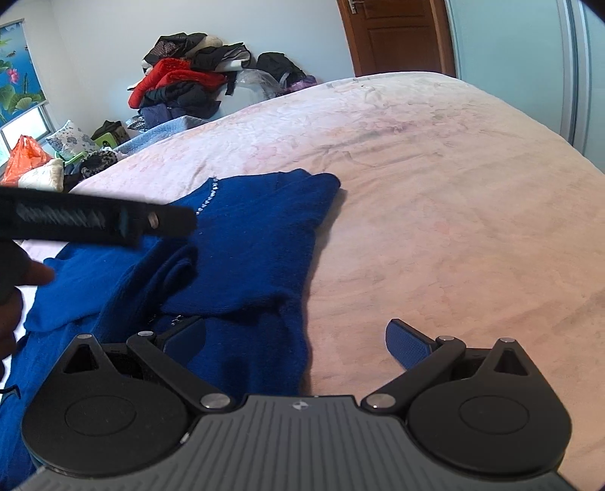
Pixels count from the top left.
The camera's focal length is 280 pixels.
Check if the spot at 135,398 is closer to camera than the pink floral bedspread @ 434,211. yes
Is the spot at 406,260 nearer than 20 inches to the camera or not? yes
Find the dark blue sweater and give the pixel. 256,241
